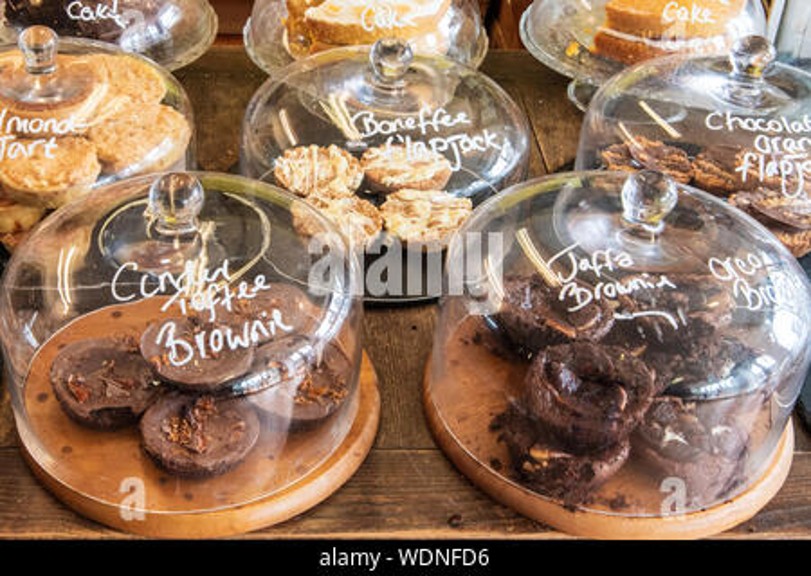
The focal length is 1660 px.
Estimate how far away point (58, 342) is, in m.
1.24
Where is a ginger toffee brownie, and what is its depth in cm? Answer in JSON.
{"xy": [199, 434], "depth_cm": 115.6}
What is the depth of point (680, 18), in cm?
162.7
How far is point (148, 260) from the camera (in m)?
1.21
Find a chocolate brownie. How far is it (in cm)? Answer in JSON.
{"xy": [588, 395], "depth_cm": 117.2}
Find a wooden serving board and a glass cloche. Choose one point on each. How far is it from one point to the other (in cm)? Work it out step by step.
Wooden serving board: at (615, 503), depth ≈ 117.5 cm
Glass cloche: at (386, 148), depth ≈ 142.4 cm
Difference in the image plane ≈ 31.9 cm
Depth difference = 142.4 − 117.5 = 24.9 cm
Distance = √(difference in the image plane² + depth difference²) = √(31.9² + 24.9²) = 40.5 cm
